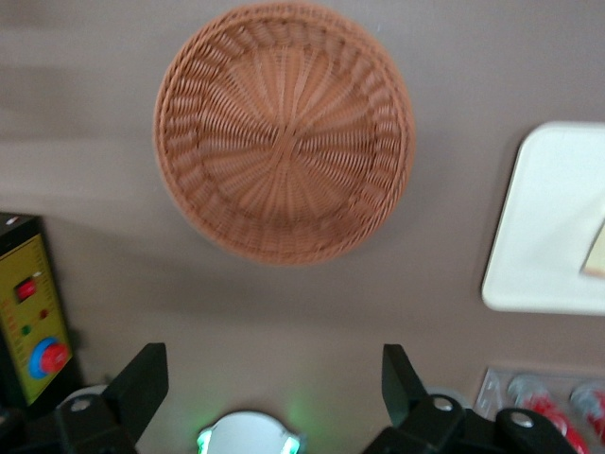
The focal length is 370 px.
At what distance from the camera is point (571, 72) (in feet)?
1.365

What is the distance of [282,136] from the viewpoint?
1.456 ft

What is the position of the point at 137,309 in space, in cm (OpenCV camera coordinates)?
(-26.8, 12.4, 58.4)

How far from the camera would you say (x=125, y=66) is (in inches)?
17.09

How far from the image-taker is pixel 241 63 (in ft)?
1.363

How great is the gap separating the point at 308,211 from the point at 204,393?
0.405 meters

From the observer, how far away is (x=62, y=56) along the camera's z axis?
0.432m

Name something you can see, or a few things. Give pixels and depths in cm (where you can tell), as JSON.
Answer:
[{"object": "sandwich", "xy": [596, 255]}, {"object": "basket", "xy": [284, 131], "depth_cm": 44.1}, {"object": "tray", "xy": [544, 235], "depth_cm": 50.0}]

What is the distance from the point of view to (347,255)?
20.78 inches

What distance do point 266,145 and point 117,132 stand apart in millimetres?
194

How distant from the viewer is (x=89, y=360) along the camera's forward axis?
634 mm

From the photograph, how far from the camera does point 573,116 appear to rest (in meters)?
0.436

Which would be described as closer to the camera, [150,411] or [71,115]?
[150,411]

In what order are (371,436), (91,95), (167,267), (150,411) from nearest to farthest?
(150,411) → (91,95) → (167,267) → (371,436)

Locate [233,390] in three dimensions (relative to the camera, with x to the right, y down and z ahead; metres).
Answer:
(-0.126, 0.281, 0.649)

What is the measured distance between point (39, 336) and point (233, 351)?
0.924 ft

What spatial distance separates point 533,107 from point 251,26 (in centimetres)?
33.7

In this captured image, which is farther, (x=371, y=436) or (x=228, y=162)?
(x=371, y=436)
